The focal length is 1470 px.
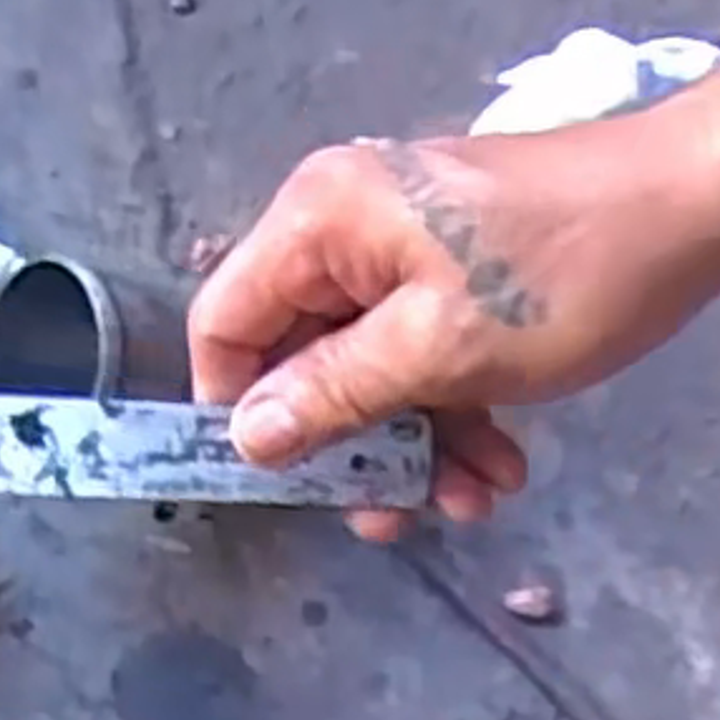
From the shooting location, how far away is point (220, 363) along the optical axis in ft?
1.177

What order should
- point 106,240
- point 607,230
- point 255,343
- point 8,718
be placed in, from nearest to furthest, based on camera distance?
point 607,230, point 255,343, point 8,718, point 106,240

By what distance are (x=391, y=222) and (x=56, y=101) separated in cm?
42.3

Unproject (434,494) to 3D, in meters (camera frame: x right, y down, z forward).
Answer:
(0.019, 0.034, 0.373)

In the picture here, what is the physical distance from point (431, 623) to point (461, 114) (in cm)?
24.6

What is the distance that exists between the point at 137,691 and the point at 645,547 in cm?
23.0

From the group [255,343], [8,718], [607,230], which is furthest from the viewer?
[8,718]

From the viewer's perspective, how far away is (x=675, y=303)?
1.082ft

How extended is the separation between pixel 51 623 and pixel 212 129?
0.247 metres

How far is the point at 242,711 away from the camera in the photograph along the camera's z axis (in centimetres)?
60.8

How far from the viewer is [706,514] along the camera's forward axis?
2.163 feet

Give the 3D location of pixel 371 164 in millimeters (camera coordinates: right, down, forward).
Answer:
(2, -44, 334)

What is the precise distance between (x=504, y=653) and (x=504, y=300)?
34.0cm

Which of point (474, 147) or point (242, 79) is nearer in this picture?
point (474, 147)

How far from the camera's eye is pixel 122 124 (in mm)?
701

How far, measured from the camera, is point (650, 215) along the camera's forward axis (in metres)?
0.316

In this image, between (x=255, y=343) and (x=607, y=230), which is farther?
(x=255, y=343)

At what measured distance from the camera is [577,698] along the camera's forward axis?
2.059ft

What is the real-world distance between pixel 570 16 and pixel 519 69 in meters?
0.057

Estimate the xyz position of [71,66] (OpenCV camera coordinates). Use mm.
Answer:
(-142, -144, 715)

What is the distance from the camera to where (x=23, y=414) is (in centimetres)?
35.0

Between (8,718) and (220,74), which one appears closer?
(8,718)

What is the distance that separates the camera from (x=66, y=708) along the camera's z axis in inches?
23.95
